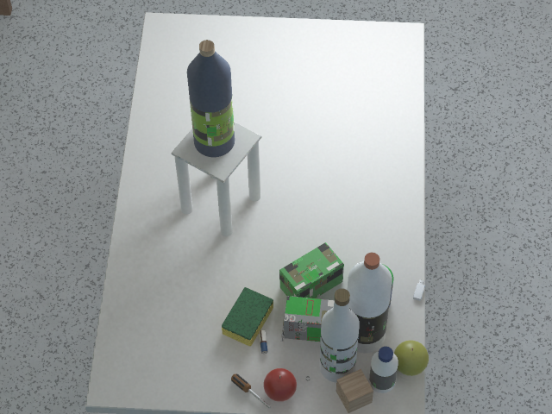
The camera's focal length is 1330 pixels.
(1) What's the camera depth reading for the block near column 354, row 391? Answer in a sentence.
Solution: That's 2.70 m.
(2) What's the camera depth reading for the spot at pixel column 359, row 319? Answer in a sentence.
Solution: That's 2.70 m.
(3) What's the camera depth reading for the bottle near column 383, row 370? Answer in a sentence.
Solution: That's 2.68 m.
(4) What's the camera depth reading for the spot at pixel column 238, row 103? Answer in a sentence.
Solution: That's 3.18 m.
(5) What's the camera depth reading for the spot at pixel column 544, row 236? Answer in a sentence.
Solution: That's 3.86 m.
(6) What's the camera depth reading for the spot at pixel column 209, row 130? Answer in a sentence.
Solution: That's 2.74 m.
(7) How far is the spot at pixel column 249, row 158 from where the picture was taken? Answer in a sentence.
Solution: I'd estimate 2.89 m.
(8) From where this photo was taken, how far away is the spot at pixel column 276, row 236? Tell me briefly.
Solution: Roughly 2.97 m from the viewpoint.
